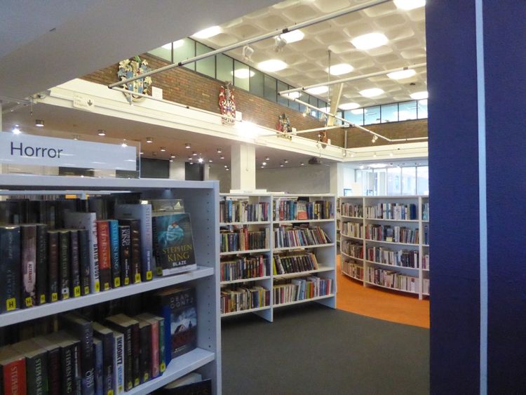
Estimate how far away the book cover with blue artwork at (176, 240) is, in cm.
154.3
